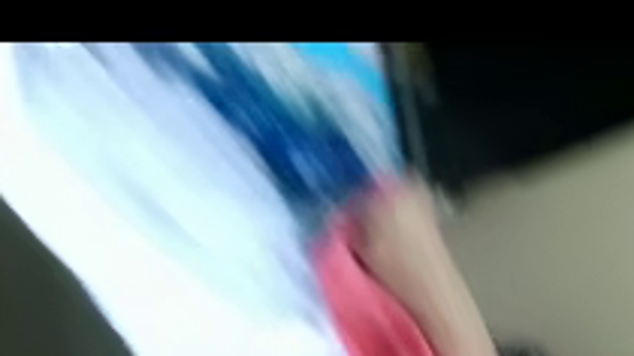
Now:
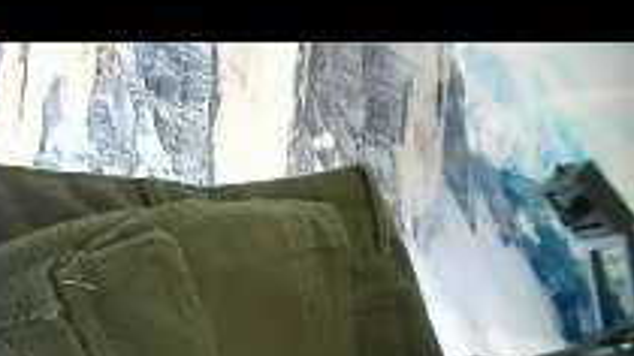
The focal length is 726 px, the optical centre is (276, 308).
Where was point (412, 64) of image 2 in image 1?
out of view
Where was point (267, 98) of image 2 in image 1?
out of view
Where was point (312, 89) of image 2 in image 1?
out of view
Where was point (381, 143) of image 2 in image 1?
out of view
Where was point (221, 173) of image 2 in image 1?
out of view
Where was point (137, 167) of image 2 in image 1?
out of view
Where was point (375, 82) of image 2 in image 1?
out of view
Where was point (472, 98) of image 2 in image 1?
out of view
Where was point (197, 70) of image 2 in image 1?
out of view
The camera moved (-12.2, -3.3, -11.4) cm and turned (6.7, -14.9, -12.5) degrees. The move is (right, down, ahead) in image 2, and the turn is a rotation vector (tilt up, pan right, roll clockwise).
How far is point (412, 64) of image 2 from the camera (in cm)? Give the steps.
In image 1: out of view, so can't triangulate
Depth ≈ 57.8 cm
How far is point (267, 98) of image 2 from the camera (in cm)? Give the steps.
In image 1: out of view, so can't triangulate
Depth ≈ 45.3 cm
